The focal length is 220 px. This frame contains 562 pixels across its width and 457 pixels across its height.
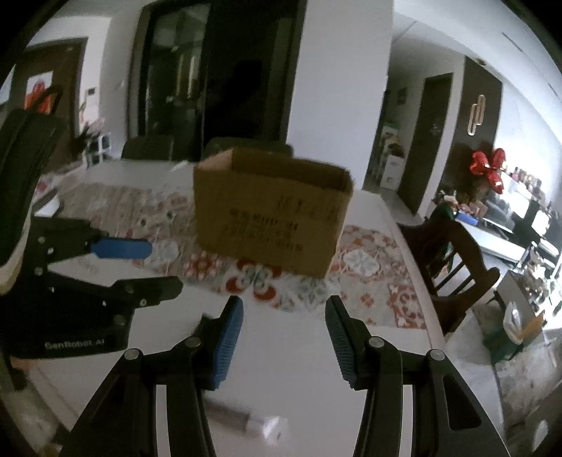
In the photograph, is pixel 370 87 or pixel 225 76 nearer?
pixel 370 87

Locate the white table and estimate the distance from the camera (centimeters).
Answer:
[288, 352], 23.7 centimeters

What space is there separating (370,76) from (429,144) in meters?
1.91

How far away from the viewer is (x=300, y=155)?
1.45 m

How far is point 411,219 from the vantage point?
8.133 ft

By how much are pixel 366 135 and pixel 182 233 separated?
1.36 metres

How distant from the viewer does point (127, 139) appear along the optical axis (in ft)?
4.96

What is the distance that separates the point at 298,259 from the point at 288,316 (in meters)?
0.09

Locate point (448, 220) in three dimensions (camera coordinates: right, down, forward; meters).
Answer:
(0.515, -0.068, 0.535)

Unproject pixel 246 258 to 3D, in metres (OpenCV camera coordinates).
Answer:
(-0.064, 0.027, 0.357)

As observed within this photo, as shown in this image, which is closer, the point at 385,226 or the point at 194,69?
the point at 385,226

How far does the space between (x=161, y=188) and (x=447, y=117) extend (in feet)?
9.50

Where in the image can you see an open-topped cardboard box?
(271,218)

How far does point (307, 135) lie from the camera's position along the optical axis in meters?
1.35

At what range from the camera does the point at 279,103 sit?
1.34 metres

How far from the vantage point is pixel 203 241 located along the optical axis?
0.36 metres

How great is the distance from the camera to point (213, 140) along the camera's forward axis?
79.2 cm

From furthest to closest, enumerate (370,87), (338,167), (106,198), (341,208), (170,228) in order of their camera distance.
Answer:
(370,87)
(106,198)
(170,228)
(338,167)
(341,208)

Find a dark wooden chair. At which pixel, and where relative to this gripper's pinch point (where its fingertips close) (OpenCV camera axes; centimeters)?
[470, 249], offset (49.0, -1.7, 28.6)

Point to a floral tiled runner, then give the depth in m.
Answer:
(368, 267), 0.387 m

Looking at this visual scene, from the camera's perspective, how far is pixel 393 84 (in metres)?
2.98
